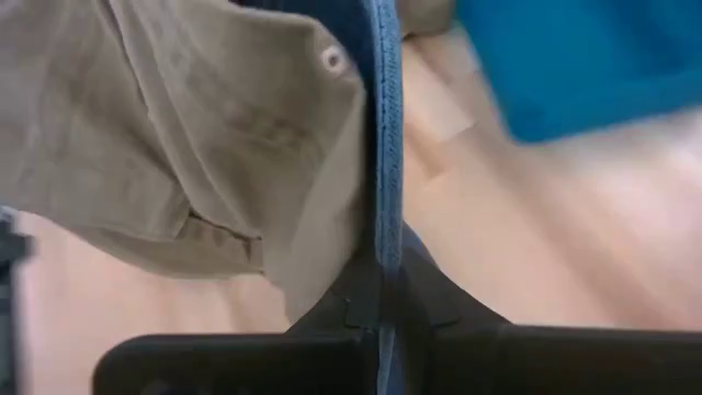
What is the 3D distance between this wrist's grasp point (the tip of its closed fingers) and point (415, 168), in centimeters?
22.3

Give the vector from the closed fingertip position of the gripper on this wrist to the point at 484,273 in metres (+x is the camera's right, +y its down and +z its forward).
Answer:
(0.094, 0.039, 0.166)

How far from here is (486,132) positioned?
0.32m

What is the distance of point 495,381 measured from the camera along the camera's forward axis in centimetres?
4.2

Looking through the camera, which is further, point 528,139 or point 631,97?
point 528,139

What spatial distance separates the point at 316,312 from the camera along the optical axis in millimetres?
64

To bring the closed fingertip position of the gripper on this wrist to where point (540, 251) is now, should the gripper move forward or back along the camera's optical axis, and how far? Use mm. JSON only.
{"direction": "forward", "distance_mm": 164}

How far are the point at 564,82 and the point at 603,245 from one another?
0.516 ft

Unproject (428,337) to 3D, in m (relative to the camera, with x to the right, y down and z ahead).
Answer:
(0.014, 0.025, 0.063)

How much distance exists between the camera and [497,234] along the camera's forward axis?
28.5 cm

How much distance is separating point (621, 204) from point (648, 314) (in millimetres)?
82

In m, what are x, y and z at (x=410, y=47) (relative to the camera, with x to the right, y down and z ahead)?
(0.066, -0.164, 0.381)

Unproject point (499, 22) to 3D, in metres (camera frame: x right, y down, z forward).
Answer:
(0.159, -0.188, 0.372)

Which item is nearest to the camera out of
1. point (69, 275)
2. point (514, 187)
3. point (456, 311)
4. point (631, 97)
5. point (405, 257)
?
point (456, 311)

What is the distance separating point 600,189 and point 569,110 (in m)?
0.08

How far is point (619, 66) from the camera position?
32.4 centimetres

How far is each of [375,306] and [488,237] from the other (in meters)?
0.24

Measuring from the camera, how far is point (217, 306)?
306 millimetres

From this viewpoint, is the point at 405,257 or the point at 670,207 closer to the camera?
the point at 405,257

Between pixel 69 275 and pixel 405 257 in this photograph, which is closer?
pixel 405 257

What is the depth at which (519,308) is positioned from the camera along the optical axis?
261mm

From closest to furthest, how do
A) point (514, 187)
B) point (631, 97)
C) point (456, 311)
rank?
point (456, 311), point (631, 97), point (514, 187)

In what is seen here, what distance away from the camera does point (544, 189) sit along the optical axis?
0.959 ft

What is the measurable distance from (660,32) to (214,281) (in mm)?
470

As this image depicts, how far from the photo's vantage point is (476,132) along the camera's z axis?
1.066 feet

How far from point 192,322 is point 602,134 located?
0.39 meters

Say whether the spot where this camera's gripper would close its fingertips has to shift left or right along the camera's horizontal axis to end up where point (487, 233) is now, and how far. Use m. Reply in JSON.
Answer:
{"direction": "right", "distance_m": 0.102}
